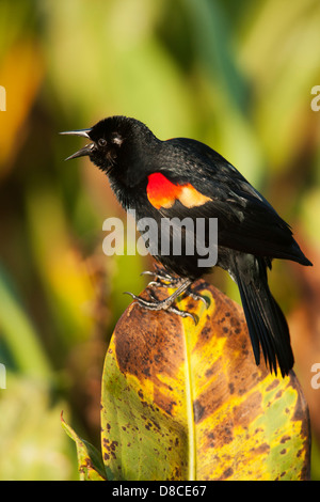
The estimated depth of the leaf with brown spot seen at 197,401 from the camera is 22 inches.
Relative to the camera, the surface at 143,156 sits at a depth of 27 inches.
The distance between the camera and the surface at 94,366 comes out to 32 inches.
Comparing how far the surface at 220,191 and the surface at 125,362 are from the camera, the farther is the surface at 220,191.
